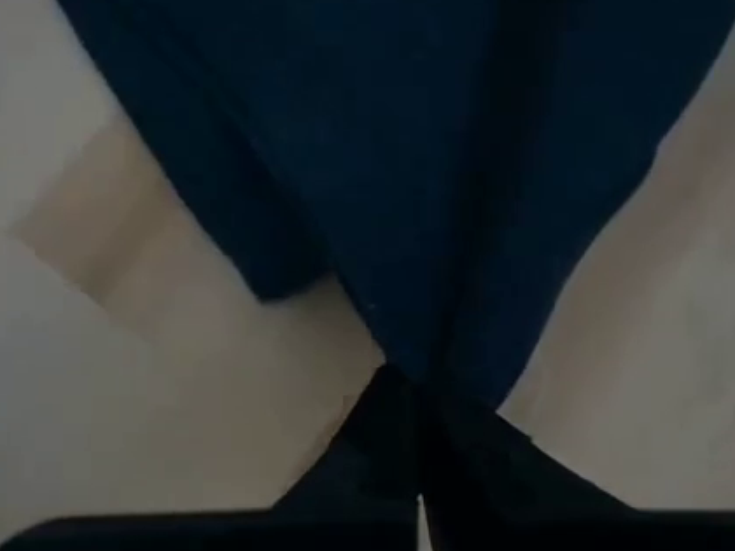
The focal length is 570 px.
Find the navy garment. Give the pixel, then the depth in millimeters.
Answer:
[424,369], 101 millimeters

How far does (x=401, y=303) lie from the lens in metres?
0.147

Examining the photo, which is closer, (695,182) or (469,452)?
(469,452)

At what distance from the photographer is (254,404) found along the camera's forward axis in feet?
0.468

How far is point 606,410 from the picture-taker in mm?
152

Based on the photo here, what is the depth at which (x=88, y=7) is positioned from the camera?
0.145 m

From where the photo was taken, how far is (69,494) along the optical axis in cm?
13.6

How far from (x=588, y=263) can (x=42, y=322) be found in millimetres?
142

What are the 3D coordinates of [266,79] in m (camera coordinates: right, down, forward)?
(-0.026, -0.051, 0.149)

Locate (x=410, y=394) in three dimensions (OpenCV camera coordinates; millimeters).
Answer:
(7, 19, 89)

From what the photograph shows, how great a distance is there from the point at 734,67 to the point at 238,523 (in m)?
0.187

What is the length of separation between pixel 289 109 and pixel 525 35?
6.7cm

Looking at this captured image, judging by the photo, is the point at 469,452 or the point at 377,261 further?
the point at 377,261

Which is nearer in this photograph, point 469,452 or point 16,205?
point 469,452

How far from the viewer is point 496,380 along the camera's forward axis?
0.487 feet

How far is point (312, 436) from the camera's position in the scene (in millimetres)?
144

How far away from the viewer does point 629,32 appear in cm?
15.5
